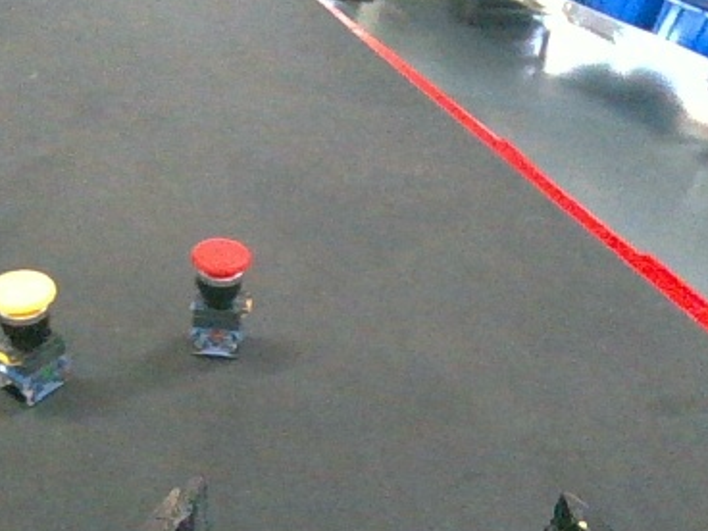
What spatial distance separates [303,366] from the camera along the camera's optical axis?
544 millimetres

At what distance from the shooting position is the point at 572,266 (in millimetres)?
735

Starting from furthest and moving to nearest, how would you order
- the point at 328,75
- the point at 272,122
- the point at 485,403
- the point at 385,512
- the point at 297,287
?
the point at 328,75 > the point at 272,122 > the point at 297,287 > the point at 485,403 > the point at 385,512

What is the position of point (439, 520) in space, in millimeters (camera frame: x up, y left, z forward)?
(-148, -50, 443)

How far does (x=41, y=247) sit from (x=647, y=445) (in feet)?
1.602

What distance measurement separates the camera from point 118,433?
18.22 inches

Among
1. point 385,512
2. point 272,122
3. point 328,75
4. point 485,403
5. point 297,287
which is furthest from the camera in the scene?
point 328,75

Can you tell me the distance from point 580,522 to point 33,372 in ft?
1.435

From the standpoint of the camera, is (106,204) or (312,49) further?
(312,49)

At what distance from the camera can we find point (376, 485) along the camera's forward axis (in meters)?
0.458

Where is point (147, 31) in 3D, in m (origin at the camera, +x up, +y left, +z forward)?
(0.338, 0.301, 1.158)

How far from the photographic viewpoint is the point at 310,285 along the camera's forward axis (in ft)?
2.102

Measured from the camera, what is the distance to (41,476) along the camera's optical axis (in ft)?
1.398

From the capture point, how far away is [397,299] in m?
0.643

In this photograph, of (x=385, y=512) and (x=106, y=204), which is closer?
(x=385, y=512)

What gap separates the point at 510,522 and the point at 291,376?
0.176 metres

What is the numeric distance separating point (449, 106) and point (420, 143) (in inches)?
5.31

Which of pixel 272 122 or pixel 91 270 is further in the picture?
pixel 272 122

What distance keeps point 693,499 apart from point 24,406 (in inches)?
16.77

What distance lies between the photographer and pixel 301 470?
1.509ft

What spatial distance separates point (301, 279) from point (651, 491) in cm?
30.8

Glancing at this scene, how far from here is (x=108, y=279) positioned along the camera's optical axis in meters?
0.605

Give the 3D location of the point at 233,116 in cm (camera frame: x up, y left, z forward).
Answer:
(17.4, 14.2, 93.9)
